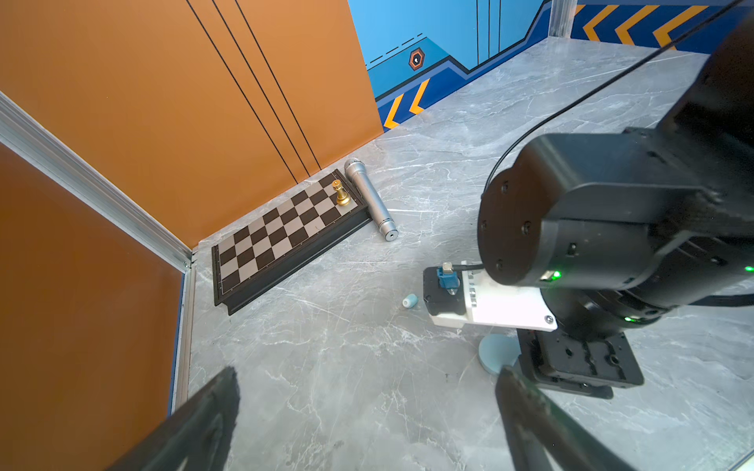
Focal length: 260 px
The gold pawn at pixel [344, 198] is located 17.0 inches from the end effector's fingertips.
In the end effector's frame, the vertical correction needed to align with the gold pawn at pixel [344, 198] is 3.5 inches down.
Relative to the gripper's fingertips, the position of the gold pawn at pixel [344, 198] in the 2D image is higher.
